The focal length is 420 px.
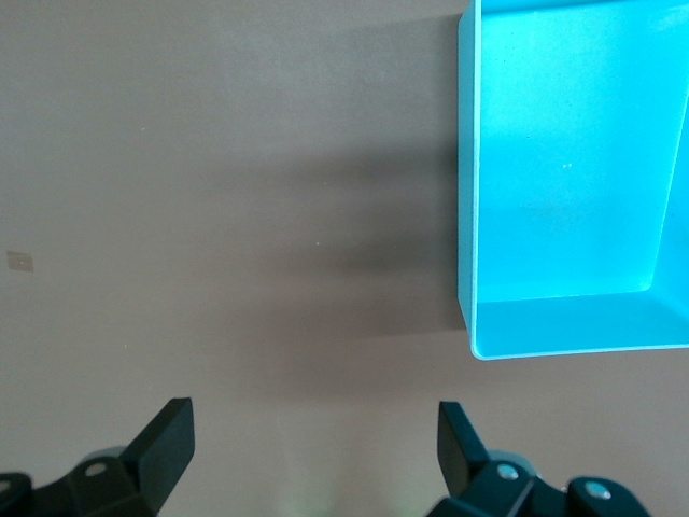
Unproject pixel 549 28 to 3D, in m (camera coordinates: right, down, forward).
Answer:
(0.191, -0.218, 0.389)

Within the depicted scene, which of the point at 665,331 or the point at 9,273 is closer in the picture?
the point at 665,331

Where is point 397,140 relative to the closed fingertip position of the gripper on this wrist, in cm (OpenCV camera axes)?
(6.3, -18.2, 26.3)

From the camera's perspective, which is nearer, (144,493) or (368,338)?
(144,493)

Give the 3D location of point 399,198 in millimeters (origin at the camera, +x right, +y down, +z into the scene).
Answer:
(57, -66, 448)

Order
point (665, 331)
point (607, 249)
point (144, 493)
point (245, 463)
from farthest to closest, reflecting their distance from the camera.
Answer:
point (245, 463)
point (607, 249)
point (665, 331)
point (144, 493)

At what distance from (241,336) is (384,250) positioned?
206mm

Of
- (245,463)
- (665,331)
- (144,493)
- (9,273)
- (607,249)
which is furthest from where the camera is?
(245,463)

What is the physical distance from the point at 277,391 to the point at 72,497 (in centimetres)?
45.6

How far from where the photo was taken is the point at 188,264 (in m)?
0.480

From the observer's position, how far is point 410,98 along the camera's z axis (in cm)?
41.3

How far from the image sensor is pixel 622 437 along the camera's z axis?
551mm

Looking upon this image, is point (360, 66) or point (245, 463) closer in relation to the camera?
point (360, 66)

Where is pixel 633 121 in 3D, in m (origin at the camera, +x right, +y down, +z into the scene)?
(0.288, -0.140, 0.415)

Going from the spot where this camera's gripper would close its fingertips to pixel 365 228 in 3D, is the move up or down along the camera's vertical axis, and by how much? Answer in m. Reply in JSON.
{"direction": "up", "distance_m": 0.094}

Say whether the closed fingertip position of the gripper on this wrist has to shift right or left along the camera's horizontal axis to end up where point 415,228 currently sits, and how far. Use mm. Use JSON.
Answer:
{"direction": "right", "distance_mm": 85}

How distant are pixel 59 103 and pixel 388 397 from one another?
0.498m

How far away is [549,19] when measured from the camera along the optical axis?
1.267 feet

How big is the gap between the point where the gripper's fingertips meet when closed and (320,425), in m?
0.424

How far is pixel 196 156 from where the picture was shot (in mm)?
438

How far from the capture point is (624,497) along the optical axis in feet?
0.310

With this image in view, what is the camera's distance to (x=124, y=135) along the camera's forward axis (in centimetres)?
43.2

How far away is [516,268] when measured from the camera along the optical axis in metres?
0.472

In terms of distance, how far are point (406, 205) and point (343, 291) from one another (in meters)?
0.123

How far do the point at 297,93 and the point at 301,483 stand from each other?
518 mm

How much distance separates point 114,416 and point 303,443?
10.15 inches

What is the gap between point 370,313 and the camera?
1.626 ft
